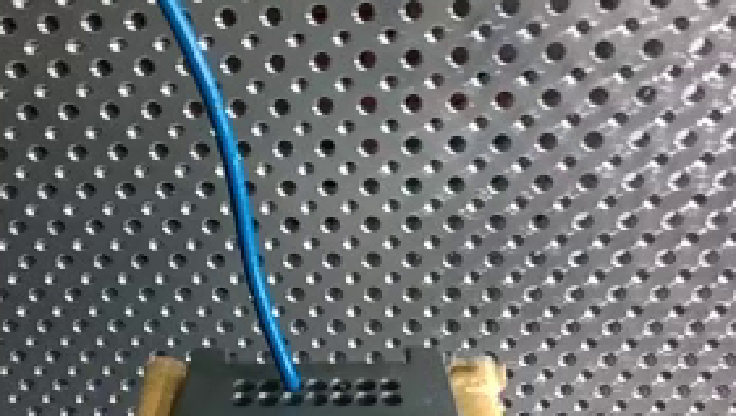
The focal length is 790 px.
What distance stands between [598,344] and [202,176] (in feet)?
0.719

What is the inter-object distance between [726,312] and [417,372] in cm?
33.2

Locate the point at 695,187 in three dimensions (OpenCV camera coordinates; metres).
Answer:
(0.149, -0.009, 0.376)

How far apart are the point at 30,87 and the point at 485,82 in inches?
8.19

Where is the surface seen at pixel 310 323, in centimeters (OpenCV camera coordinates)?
(-3.0, 6.1, 41.3)

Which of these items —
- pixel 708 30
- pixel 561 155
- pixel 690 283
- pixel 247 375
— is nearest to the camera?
pixel 247 375

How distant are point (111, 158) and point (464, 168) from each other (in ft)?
0.554

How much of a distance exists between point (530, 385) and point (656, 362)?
64 millimetres

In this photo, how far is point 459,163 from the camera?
373mm

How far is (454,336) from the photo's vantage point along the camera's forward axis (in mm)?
414

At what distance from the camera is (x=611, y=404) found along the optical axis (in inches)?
16.88

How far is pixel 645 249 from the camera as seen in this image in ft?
1.279

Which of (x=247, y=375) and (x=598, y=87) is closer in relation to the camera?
(x=247, y=375)

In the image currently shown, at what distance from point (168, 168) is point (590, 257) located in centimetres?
20.9

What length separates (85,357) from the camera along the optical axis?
0.429 metres

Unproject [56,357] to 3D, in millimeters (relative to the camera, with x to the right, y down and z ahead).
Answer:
(-176, 84, 430)

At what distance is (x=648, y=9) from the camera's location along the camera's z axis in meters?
0.344

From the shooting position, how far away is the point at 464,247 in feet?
1.285

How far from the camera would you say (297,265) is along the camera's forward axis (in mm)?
400

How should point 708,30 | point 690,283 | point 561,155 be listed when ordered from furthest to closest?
point 690,283, point 561,155, point 708,30

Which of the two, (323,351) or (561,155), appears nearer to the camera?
(561,155)

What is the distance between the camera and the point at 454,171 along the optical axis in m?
0.375

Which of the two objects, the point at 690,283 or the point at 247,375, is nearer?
the point at 247,375
